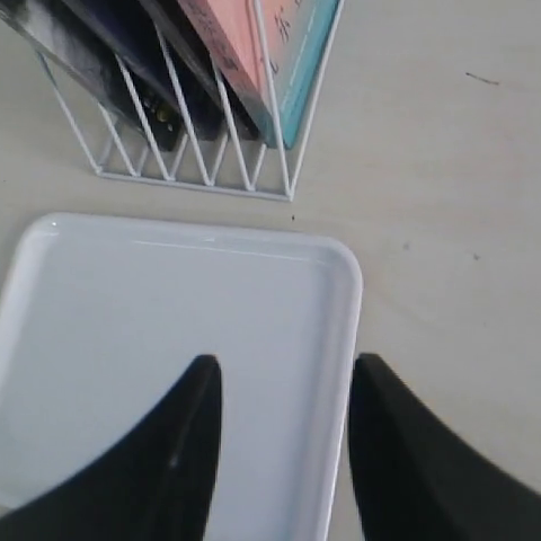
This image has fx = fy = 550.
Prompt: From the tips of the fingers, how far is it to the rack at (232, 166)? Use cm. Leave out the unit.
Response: 29.5

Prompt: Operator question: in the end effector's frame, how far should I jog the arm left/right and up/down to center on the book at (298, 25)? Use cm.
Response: right: 0.9 / up: 8.0

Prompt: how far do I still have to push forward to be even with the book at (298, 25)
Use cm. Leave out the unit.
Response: 26.4

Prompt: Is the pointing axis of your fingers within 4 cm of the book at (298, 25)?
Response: nope

